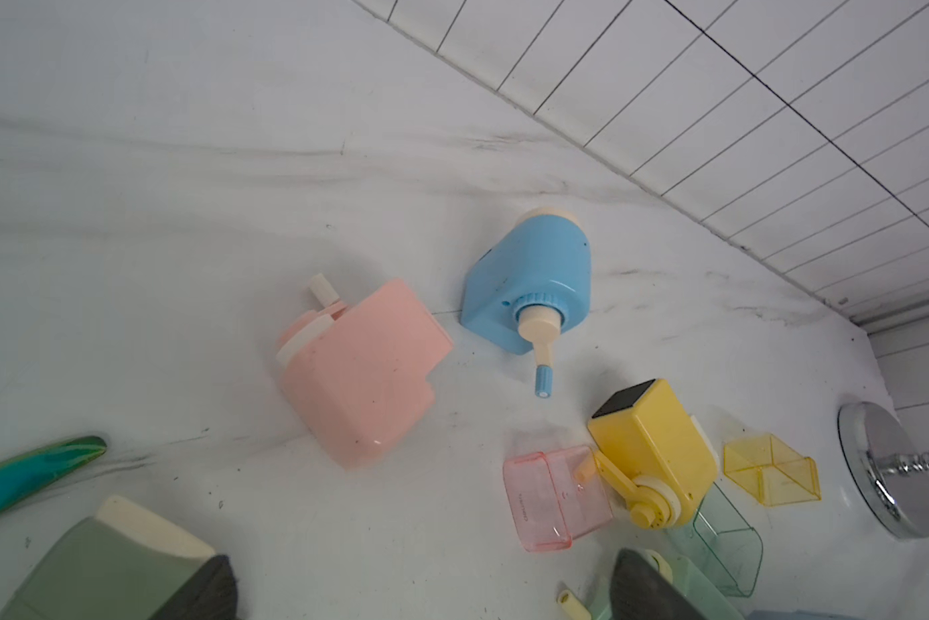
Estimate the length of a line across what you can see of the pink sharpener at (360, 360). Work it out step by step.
True size ~ 7.2 cm
Edge pixels: (319, 310), (413, 424)
Size in the image = sqrt((413 - 319)**2 + (424 - 310)**2) = 148 px
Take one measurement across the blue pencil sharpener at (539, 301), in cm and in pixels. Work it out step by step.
True size ~ 8.5 cm
Edge pixels: (498, 345), (590, 248)
Size in the image = sqrt((590 - 498)**2 + (345 - 248)**2) = 134 px
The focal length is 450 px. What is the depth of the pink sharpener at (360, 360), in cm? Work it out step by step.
Depth = focal length * true size / size in the image = 450 * 7.2 / 148 = 21.9 cm
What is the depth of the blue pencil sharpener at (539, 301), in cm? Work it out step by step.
Depth = focal length * true size / size in the image = 450 * 8.5 / 134 = 28.5 cm
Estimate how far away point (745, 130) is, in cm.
48.7
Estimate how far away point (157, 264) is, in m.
0.24
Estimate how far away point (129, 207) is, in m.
0.25
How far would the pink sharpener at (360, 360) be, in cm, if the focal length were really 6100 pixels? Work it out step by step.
Depth = focal length * true size / size in the image = 6100 * 7.2 / 148 = 296.8 cm
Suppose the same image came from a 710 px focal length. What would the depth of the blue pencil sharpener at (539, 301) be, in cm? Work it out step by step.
Depth = focal length * true size / size in the image = 710 * 8.5 / 134 = 45.0 cm
